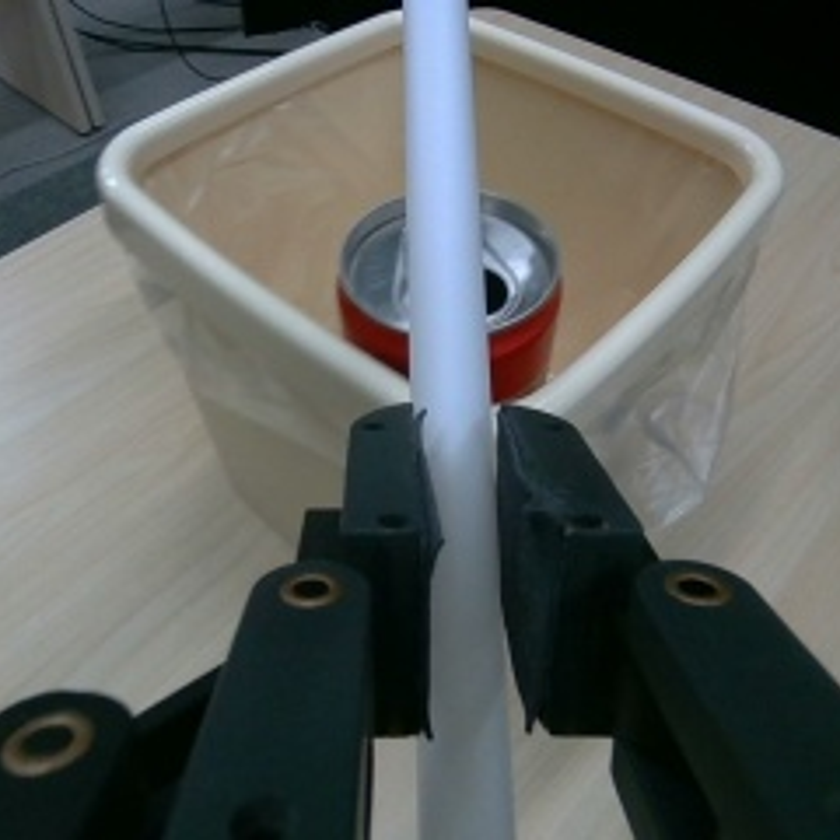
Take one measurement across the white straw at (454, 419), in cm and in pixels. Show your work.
Real span ~ 1.0 cm
Edge pixels: (416, 420), (490, 419)
Span in pixels = sqrt((490 - 416)**2 + (420 - 419)**2) = 74 px
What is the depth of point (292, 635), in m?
0.065
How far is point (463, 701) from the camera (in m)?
0.092
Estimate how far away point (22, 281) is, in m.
0.406
